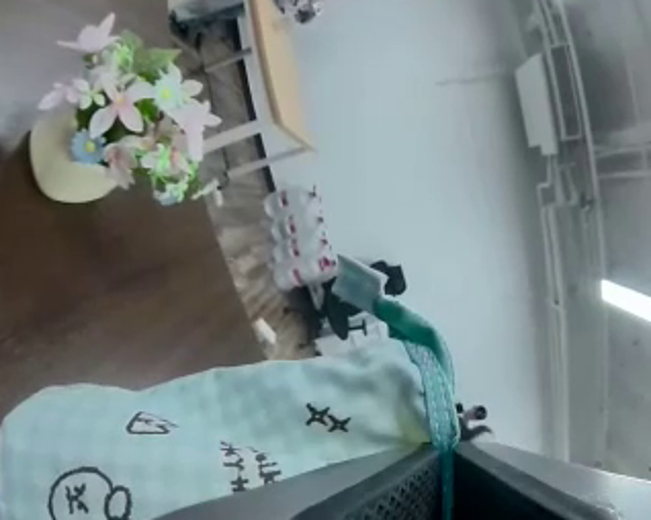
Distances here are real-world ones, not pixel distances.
Please compute the straight-line distance between the spot at pixel 430,82 and the spot at pixel 572,226. A rough figure will do.
Answer: 2.3 m
How far does the camera sit from the spot at pixel 572,226? A rough figure will do.
Answer: 2.7 m
Distance of the spot at pixel 539,320 from camera < 2 m?
Answer: no
